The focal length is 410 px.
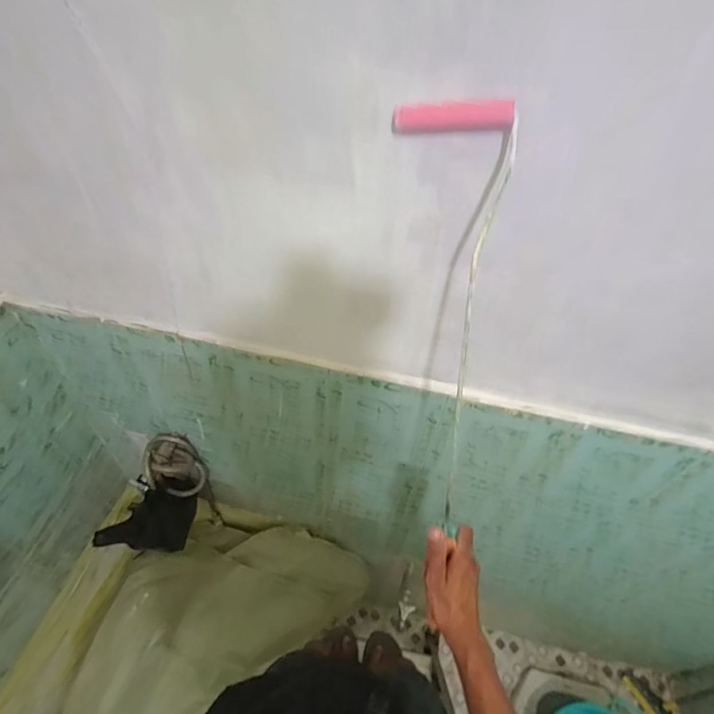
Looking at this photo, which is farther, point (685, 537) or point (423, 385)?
point (685, 537)

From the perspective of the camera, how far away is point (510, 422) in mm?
685

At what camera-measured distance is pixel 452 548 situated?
49.0 centimetres

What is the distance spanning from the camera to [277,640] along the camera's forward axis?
1.221 meters

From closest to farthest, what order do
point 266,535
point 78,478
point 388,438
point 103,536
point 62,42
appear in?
1. point 62,42
2. point 388,438
3. point 103,536
4. point 78,478
5. point 266,535

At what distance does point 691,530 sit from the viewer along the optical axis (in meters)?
0.792

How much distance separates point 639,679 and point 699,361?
158.3cm

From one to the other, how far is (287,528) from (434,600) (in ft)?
2.724

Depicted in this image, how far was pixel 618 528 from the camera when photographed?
84.2 cm

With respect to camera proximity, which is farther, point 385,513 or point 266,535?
point 266,535

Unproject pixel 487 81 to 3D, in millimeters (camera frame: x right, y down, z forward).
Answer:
(117, -248, 371)

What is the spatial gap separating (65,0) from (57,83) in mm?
103

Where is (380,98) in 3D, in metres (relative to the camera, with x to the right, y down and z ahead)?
(0.023, -0.254, 0.406)

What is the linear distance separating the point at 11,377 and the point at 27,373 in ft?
0.107

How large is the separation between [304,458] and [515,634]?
1.232 m

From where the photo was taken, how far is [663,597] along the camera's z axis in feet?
3.285

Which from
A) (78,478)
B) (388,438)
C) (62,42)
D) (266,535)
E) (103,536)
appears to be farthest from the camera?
(266,535)

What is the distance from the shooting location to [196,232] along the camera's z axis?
1.855ft

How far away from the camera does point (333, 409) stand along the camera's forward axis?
76.2 cm

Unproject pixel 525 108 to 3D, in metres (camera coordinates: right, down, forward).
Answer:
(0.161, -0.239, 0.395)

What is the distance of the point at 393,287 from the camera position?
1.855ft

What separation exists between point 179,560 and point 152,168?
1137 millimetres

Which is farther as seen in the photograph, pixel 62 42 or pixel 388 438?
pixel 388 438
